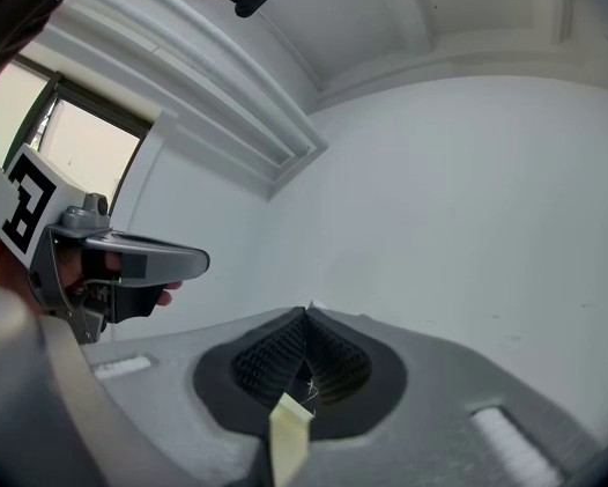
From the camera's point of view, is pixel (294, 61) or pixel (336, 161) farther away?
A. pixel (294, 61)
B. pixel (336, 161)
A
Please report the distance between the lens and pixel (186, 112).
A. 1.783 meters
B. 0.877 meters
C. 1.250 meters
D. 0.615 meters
B
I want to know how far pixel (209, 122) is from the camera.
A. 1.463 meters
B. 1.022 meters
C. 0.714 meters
B
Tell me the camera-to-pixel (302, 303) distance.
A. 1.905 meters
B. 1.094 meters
B
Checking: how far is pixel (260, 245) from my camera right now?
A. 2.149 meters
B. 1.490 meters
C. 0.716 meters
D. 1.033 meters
B
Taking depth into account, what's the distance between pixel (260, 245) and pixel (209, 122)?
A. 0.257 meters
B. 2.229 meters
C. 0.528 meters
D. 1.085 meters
D
